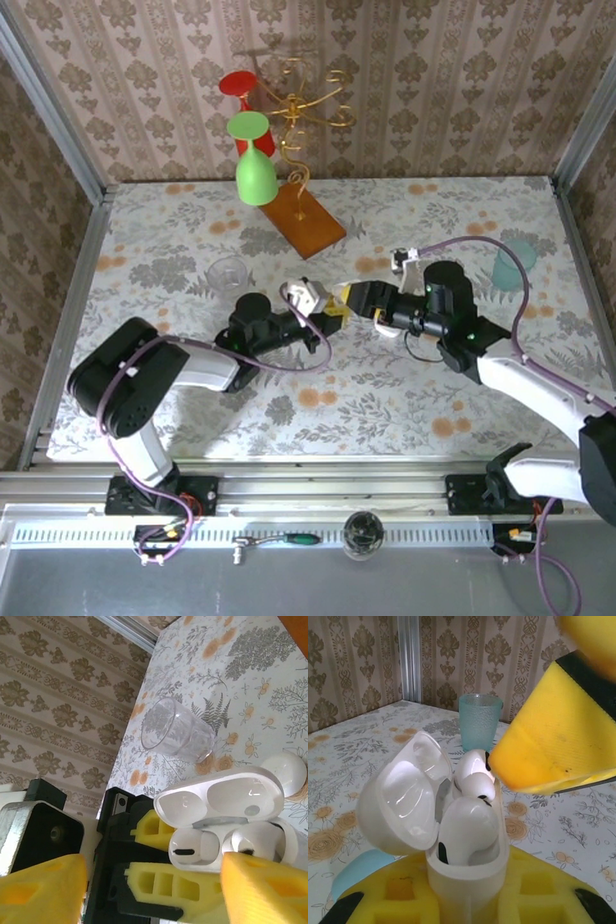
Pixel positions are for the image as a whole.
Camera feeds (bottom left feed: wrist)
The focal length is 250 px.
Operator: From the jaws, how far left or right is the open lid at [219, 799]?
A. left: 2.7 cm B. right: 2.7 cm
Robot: B
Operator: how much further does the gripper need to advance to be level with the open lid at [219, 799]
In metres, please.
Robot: 0.019 m
